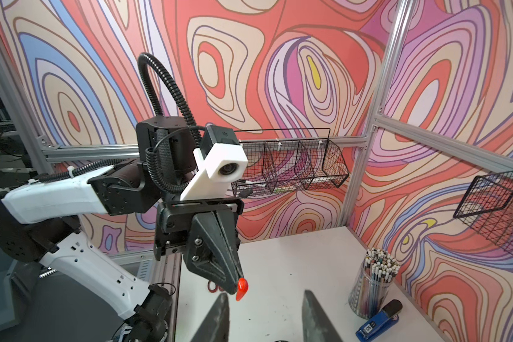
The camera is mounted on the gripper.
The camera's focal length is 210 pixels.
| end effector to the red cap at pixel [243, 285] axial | 65 millimetres |
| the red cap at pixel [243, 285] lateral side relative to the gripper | Left |
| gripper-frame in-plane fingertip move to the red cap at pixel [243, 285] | 22 millimetres to the left / 70 millimetres down |
